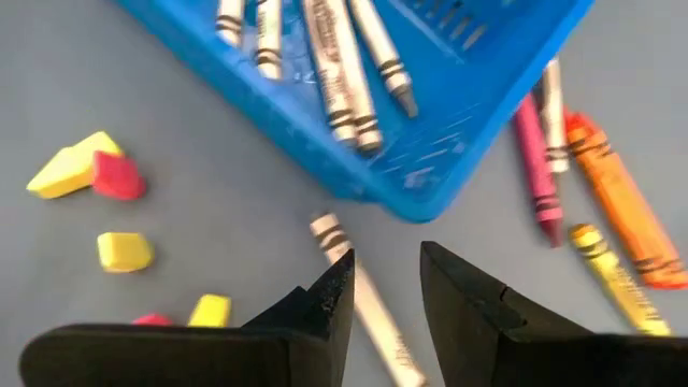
Measured from the camera, is point (x=521, y=234) farther than point (x=74, y=92)? Yes.
What distance is point (x=74, y=189) from the camera at? No need to be exact. Use a full sentence. Point (x=74, y=189) appears at a camera distance of 11 cm.
Given point (x=376, y=87) and point (x=269, y=299), return the one farther from the camera. Use a full sentence. Comparing how far point (x=376, y=87) and point (x=269, y=299) are from the camera, the farther is point (x=376, y=87).
